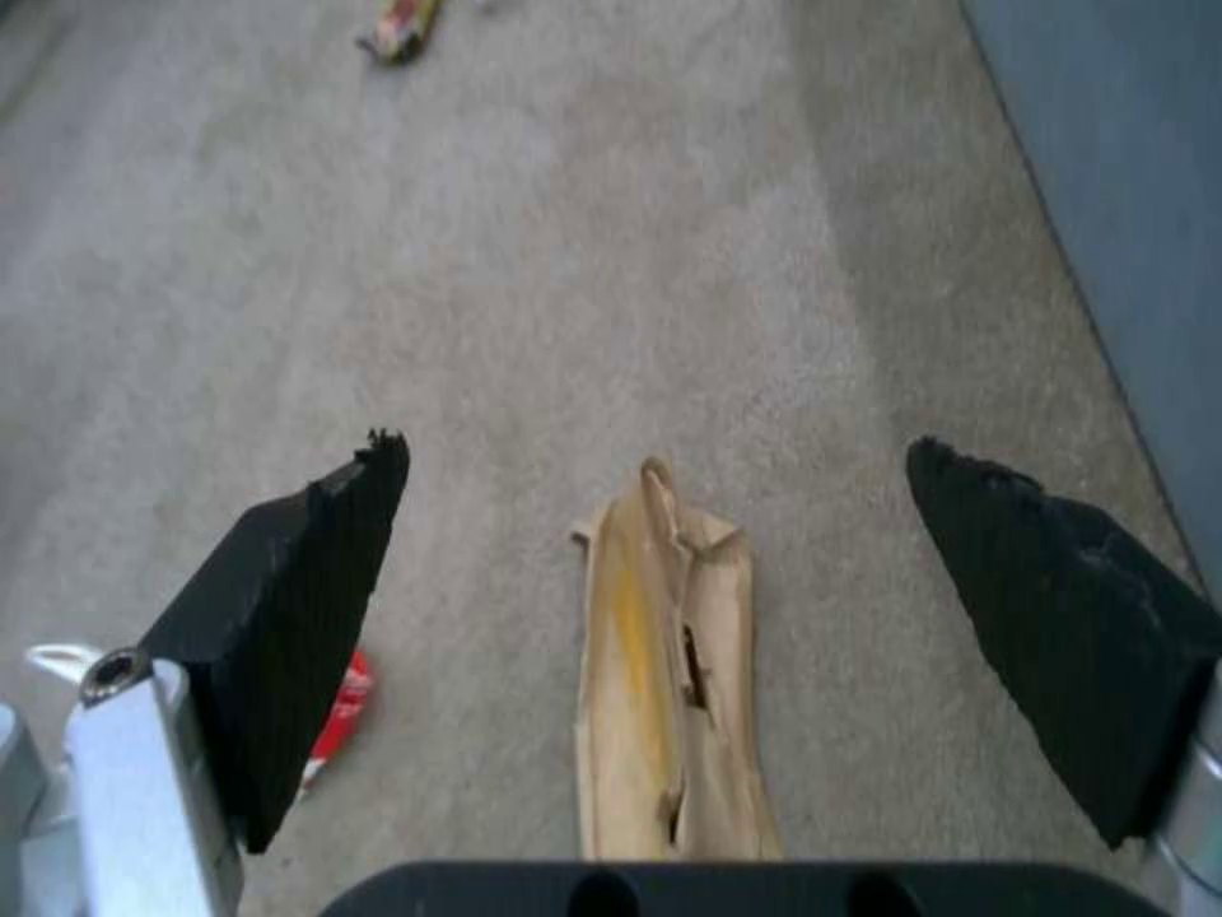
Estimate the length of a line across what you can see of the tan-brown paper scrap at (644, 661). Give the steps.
Actual size ≈ 8.2 cm
Opposite edges: (581, 663), (753, 658)
Size in pixels = √((753 - 581)² + (663 - 658)²) = 172 px
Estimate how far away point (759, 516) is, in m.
0.34
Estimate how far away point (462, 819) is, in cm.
30.9
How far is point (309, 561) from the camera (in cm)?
8.4
